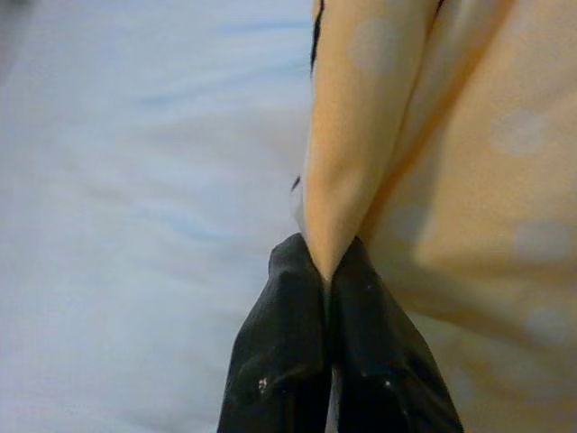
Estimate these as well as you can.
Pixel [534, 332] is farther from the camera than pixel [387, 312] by 2.4 cm.
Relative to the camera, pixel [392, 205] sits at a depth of 9.1 cm.
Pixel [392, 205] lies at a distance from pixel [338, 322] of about 3.7 cm.
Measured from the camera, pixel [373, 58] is 7.3 cm away.
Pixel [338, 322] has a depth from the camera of 6.7 cm.
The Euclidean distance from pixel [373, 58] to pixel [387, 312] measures 5.0 cm.
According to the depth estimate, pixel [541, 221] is 8.2 cm from the camera.
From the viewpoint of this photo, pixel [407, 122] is 8.5 cm away.
